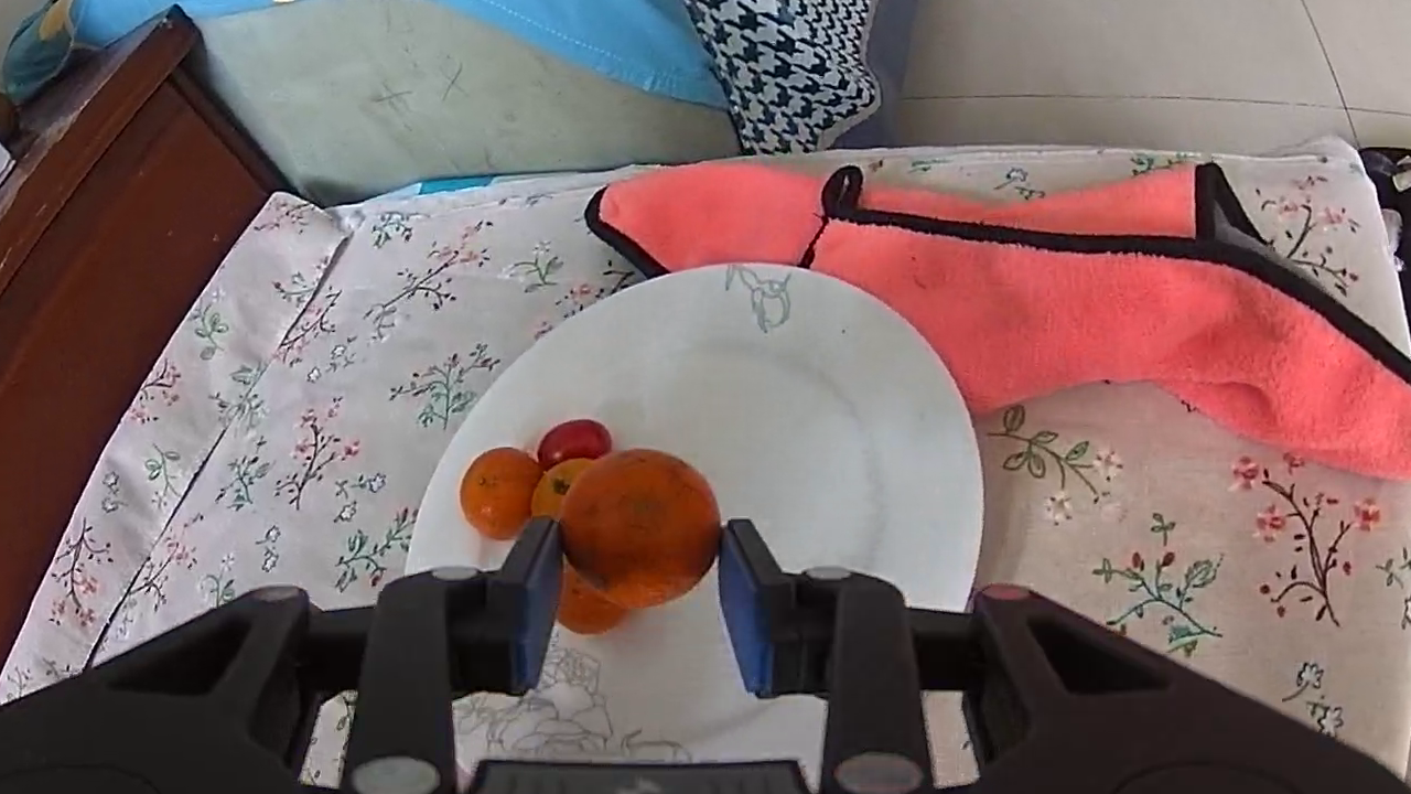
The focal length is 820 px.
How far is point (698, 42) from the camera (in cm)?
38.7
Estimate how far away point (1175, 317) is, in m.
0.197
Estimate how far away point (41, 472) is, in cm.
37.7
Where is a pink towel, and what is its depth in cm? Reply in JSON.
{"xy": [1152, 277], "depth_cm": 19.7}
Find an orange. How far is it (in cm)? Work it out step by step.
Location: (637, 521)
Edges: (582, 473), (700, 579)
Apparent size = sqrt((700 - 582)^2 + (579 - 473)^2) = 159 px
True size ≈ 2.7 cm
Distance = focal length * true size / apparent size = 820 * 2.7 / 159 = 13.9 cm
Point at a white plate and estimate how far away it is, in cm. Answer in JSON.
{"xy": [827, 427], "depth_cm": 25.9}
